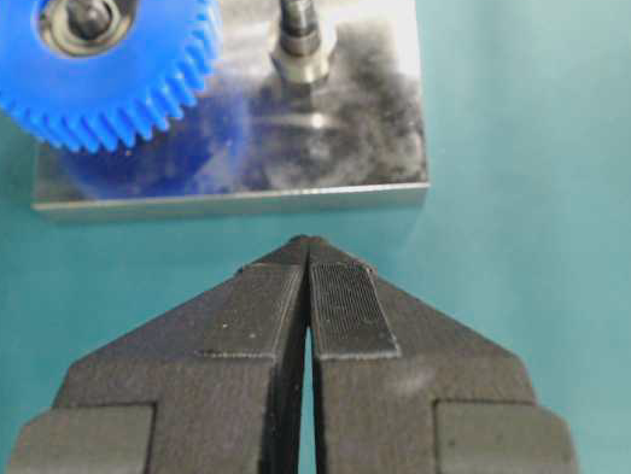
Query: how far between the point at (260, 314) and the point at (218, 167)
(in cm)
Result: 18.6 cm
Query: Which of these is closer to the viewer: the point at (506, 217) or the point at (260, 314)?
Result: the point at (260, 314)
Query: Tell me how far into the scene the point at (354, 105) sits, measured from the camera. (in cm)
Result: 28.8 cm
